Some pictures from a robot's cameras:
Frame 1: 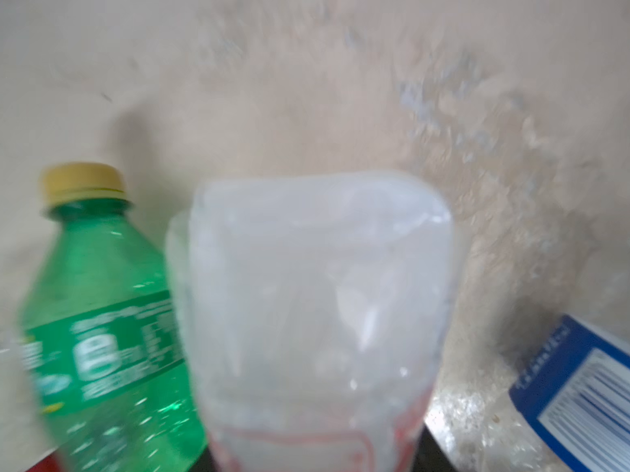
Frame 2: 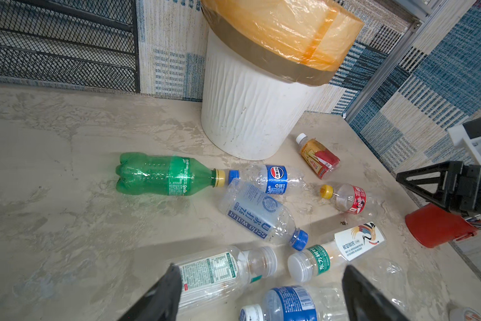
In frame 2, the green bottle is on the left.
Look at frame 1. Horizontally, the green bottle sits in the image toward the left.
